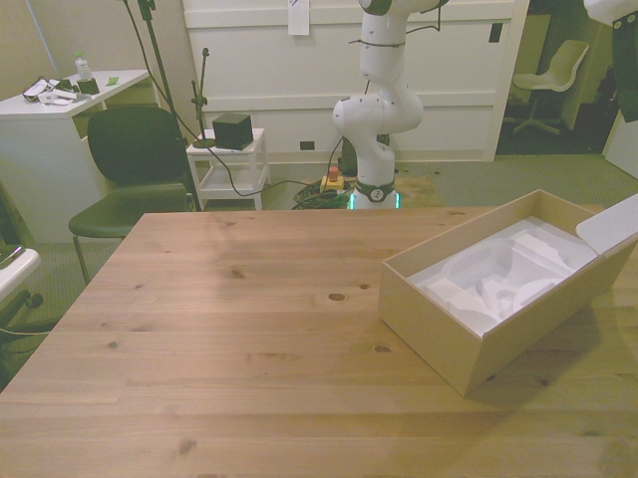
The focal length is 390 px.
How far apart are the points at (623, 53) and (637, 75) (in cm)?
2.8
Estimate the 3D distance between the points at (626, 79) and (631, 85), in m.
0.008
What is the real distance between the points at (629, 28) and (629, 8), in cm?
1.9
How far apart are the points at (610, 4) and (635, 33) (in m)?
0.041
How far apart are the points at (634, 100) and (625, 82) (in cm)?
2.1
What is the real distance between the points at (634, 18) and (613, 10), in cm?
2.3
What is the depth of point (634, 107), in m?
0.398
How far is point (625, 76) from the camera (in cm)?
40.1
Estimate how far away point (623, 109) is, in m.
0.407
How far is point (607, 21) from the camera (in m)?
0.403
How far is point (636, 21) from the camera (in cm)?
38.6
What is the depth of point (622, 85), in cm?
40.5
